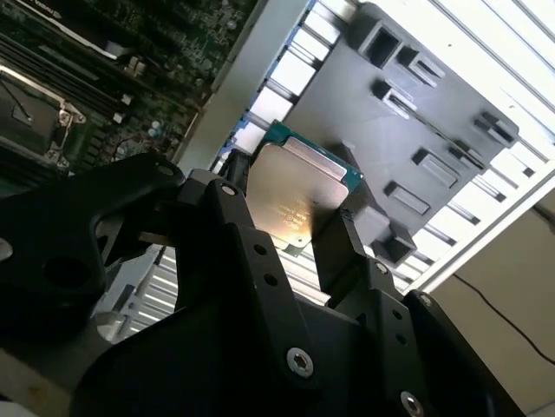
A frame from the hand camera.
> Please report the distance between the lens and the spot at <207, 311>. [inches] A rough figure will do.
roughly 3 inches
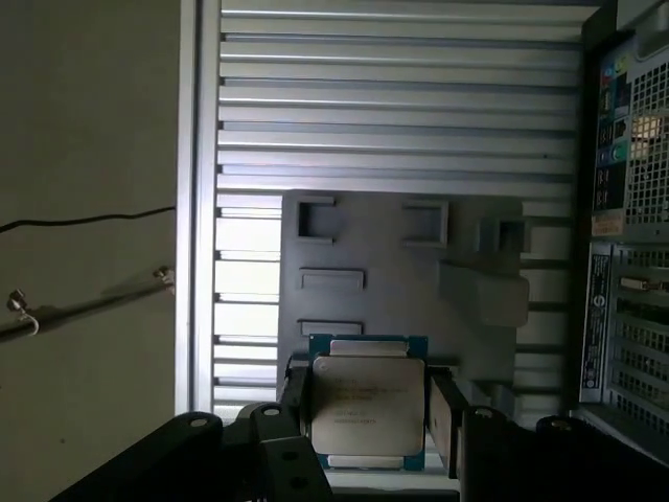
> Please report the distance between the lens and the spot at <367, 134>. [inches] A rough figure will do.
roughly 15 inches
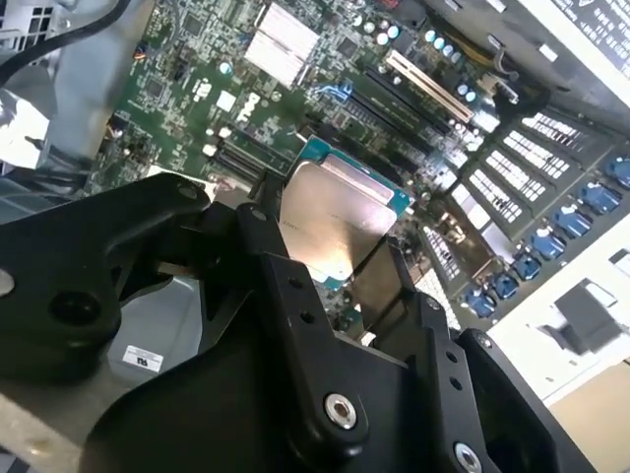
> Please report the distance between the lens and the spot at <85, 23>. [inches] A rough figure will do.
roughly 12 inches
